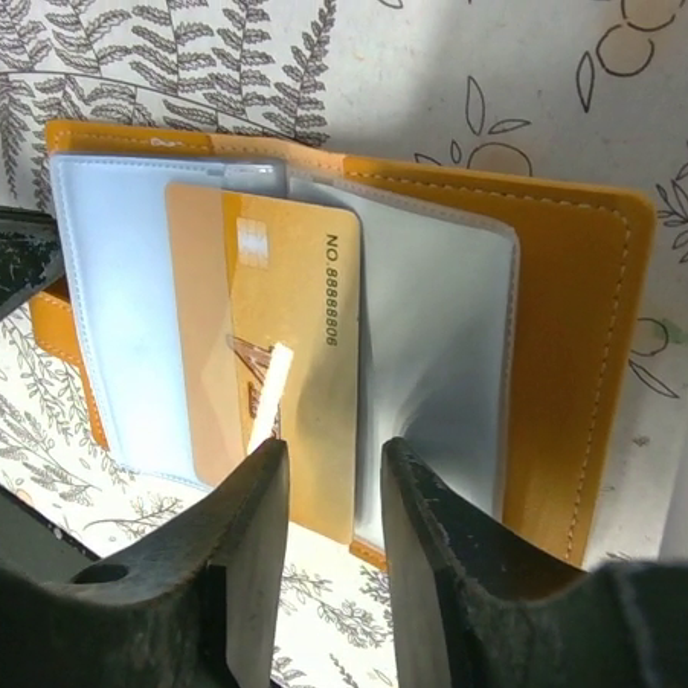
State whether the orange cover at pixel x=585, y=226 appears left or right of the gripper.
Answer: It's right for the orange cover at pixel x=585, y=226.
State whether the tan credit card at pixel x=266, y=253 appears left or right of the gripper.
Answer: It's left for the tan credit card at pixel x=266, y=253.
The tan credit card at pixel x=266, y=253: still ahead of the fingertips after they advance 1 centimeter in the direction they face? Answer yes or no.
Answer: yes
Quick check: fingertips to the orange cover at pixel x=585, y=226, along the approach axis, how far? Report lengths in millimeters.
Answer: 10 millimeters ahead.
